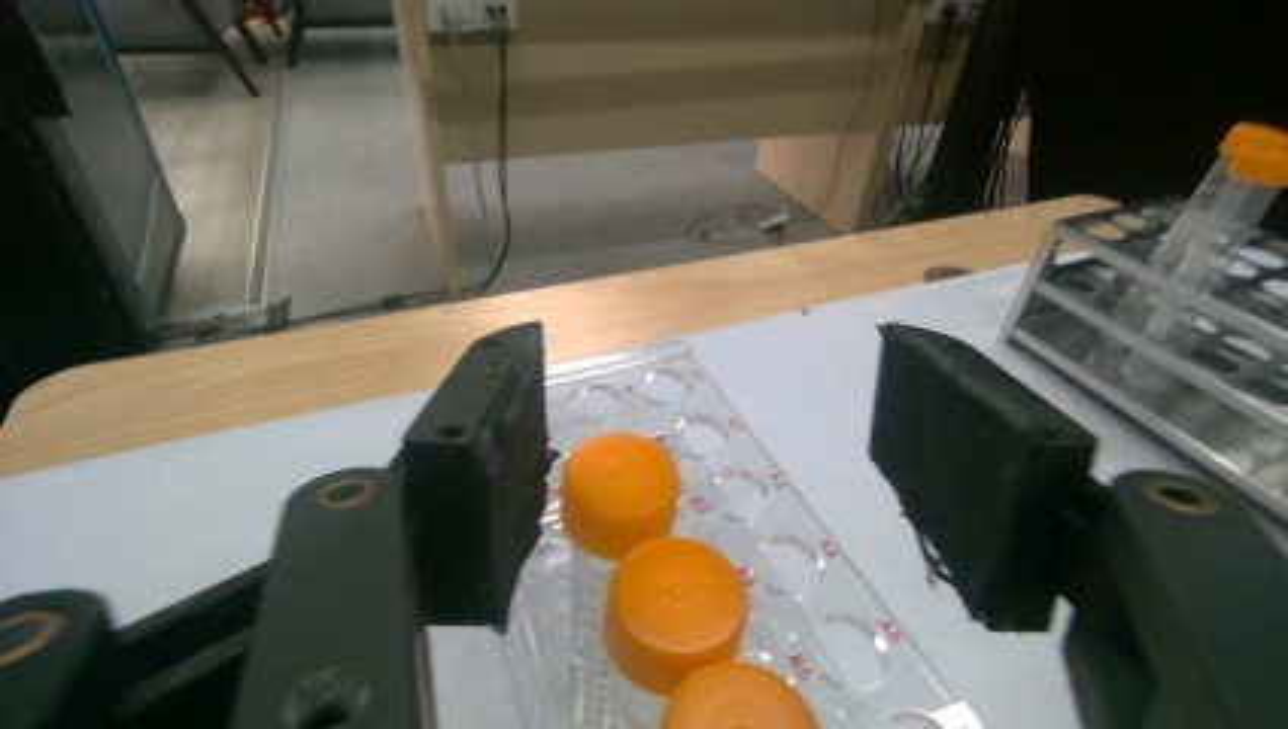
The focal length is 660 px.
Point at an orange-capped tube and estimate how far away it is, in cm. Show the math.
Position in the image: (678, 593)
Opposite edges: (606, 633), (742, 633)
Size in pixels = 742 - 606 = 136 px
Real size ≈ 2.0 cm
Depth = focal length * real size / size in pixels = 660 * 2.0 / 136 = 9.7 cm
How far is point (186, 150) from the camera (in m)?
2.28
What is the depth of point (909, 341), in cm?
10.5
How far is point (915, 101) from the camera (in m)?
1.69
